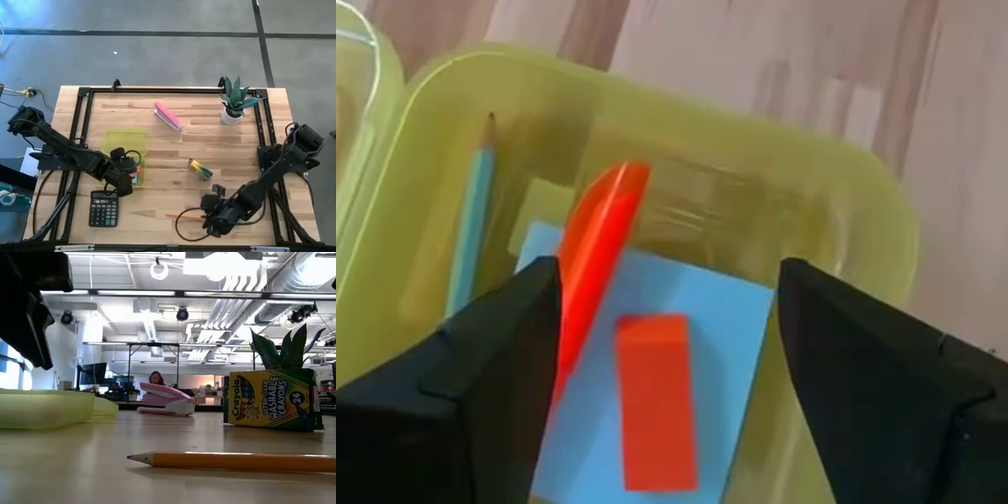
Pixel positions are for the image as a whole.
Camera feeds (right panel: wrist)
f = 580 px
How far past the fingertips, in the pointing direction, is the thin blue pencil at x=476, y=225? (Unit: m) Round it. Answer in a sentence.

Along where the gripper points, the separation between its tips and the thin blue pencil at x=476, y=225 is 0.07 metres.

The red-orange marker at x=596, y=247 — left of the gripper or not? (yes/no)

yes

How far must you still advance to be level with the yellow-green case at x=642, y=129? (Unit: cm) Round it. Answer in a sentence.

Ignoring sideways offset, the yellow-green case at x=642, y=129 is ahead of the fingertips along the gripper's pointing direction by 9 centimetres.

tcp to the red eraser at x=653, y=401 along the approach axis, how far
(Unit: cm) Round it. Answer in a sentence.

Moving straight along its axis, the tool tip reaches the level of the red eraser at x=653, y=401 after 4 centimetres.

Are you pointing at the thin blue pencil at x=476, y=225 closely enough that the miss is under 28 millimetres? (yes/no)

no

